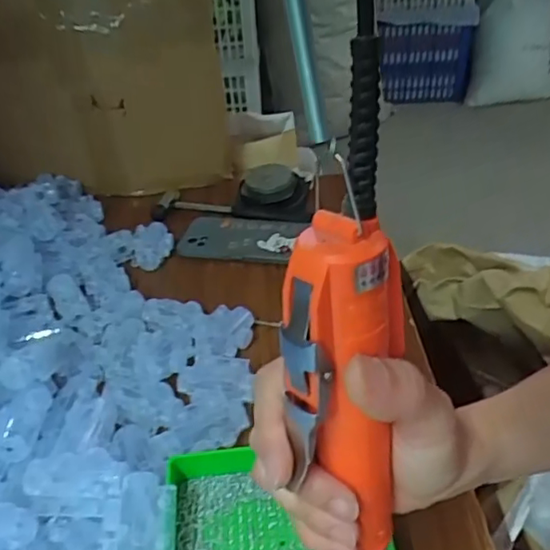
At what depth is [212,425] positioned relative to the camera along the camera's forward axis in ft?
1.50

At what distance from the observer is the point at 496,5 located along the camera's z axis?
2.09m

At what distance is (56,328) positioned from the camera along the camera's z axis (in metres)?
0.57

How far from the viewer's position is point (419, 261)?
786 millimetres

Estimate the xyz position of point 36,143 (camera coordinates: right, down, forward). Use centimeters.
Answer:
(-33.0, -18.2, 79.2)

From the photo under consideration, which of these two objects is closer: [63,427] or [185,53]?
[63,427]

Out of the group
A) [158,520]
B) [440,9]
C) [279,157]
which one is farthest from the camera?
[440,9]

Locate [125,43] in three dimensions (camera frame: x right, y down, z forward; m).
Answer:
(-0.184, -0.284, 0.704)

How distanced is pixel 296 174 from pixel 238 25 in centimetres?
128.4

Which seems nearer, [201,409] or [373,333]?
[373,333]

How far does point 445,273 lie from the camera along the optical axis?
75.8 cm

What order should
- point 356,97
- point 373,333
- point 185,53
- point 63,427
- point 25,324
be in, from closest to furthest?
1. point 356,97
2. point 373,333
3. point 63,427
4. point 25,324
5. point 185,53

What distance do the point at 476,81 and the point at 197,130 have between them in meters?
1.74

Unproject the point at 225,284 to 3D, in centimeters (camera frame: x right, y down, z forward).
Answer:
(-5.9, 1.2, 67.6)

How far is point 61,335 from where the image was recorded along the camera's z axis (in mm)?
560

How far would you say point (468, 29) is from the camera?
6.987 ft

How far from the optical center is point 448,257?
2.429ft

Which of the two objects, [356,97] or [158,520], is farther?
[158,520]

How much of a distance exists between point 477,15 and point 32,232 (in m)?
1.97

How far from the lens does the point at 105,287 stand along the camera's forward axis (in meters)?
0.61

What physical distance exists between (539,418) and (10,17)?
0.68m

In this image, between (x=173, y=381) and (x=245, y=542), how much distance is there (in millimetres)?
163

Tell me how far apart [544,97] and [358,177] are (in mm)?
2417
